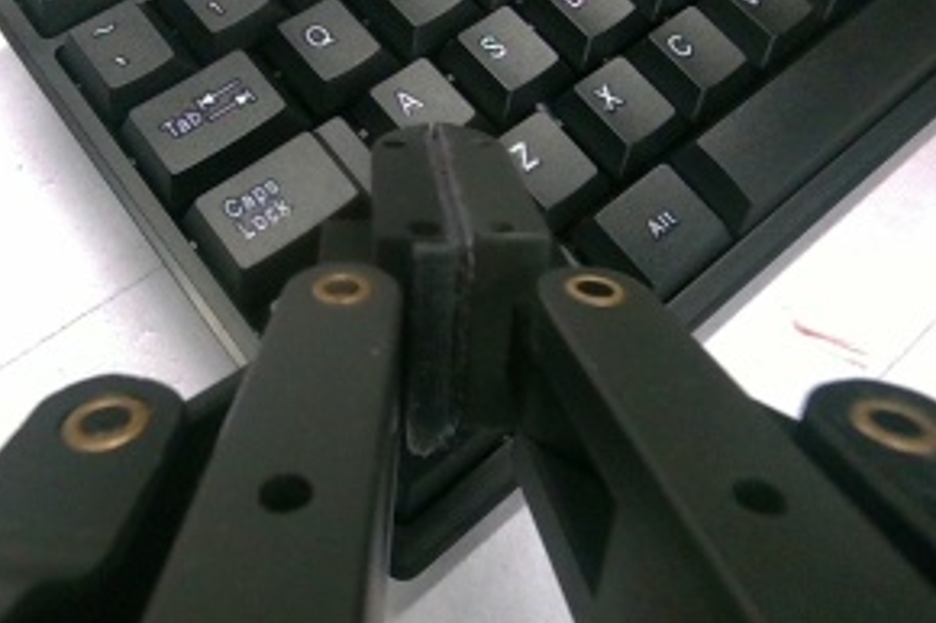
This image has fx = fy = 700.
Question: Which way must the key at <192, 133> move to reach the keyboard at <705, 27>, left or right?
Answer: Right

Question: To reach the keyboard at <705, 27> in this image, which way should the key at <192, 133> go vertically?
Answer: Up

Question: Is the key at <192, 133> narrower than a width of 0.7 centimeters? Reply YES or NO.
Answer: NO

